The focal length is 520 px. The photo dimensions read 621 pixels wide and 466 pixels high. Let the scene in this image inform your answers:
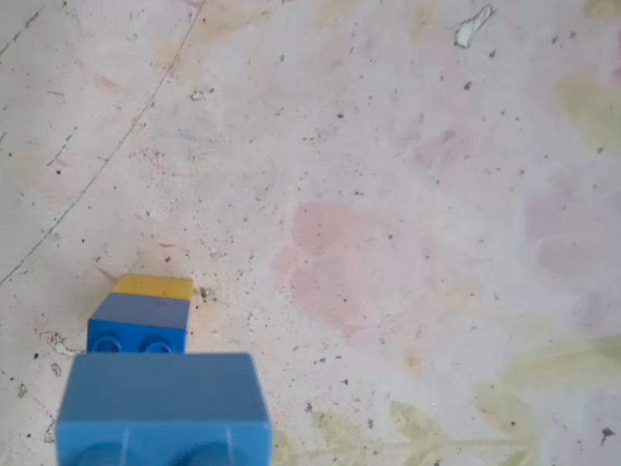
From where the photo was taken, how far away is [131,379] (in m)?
0.077

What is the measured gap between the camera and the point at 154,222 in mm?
225

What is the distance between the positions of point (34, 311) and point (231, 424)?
18.7 cm

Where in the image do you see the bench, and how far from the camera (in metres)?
(393, 176), 0.244 metres

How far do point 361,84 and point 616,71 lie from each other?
10.0 centimetres

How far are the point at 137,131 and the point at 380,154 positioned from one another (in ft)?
0.345

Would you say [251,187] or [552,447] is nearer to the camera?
[251,187]

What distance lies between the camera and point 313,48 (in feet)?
0.761

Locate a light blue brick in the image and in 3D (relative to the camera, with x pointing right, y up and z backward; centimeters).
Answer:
(157, 457), at (-2.2, -3.0, -6.9)

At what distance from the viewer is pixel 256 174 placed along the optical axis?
0.232 m

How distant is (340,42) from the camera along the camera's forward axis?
0.768 ft

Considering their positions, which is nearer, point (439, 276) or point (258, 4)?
point (258, 4)

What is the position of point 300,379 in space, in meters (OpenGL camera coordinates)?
(-0.006, -0.064, -0.244)

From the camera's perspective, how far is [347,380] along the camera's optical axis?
248 mm

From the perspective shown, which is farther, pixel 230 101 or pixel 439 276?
pixel 439 276

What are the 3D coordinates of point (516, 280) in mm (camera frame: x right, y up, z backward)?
(84, -20, -258)

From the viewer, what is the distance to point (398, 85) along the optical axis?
240 mm

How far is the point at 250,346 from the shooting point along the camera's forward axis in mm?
238
